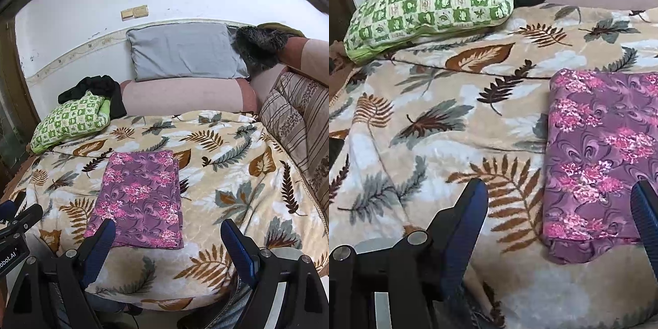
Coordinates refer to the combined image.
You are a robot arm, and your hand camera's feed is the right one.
Depth comparison of the spot at x=618, y=13 and the spot at x=571, y=304: the farther is the spot at x=618, y=13.
From the look of it, the leaf-print blanket @ x=418, y=113 is 0.55 metres from the camera.
In this image, the depth of the spot at x=618, y=306 is roughly 0.28 metres.
Looking through the camera, the spot at x=563, y=21 is about 0.66 metres away.
From the camera's viewpoint, the farther of the spot at x=581, y=179 and the spot at x=649, y=197 is the spot at x=581, y=179.
